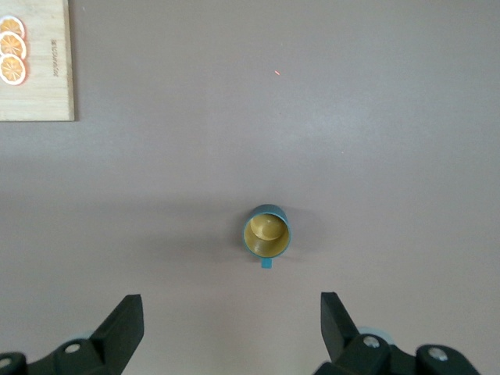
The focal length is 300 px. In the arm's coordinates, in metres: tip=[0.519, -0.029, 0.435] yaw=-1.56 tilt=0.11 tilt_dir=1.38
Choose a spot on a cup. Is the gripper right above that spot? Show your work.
Cup: at (266, 230)
Going straight down, the gripper lands at: (268, 198)
Offset right in the picture ≈ -0.004 m
Offset up in the picture ≈ -0.062 m
Picture right, in the arm's axes = (cos(yaw), sin(yaw)) = (cos(-1.56), sin(-1.56)) = (0.011, -1.000)
Picture up, in the arm's axes = (-sin(yaw), cos(yaw)) = (1.000, 0.011)
Move = offset right × picture right + offset up × picture up = -0.004 × (0.011, -1.000) + (-0.062) × (1.000, 0.011) = (-0.062, 0.003) m
New position = tip + move = (0.519, -0.029) + (-0.062, 0.003) = (0.457, -0.026) m
Distance to move = √((-0.062)² + 0.003²) = 0.062 m
Lined up (within 0.02 m)? 0.062 ≥ 0.02, so no
